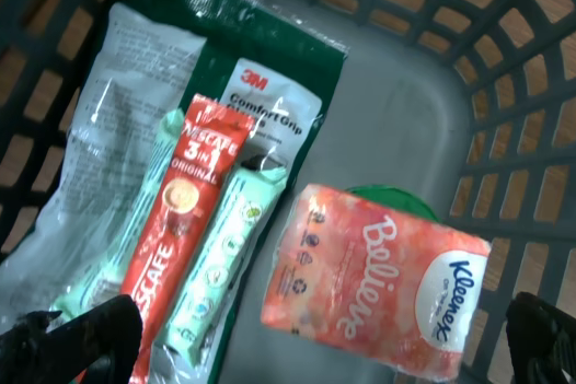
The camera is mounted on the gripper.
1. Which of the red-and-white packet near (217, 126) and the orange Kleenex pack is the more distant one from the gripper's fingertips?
The red-and-white packet.
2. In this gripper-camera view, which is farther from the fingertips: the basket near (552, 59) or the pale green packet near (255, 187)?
The basket.
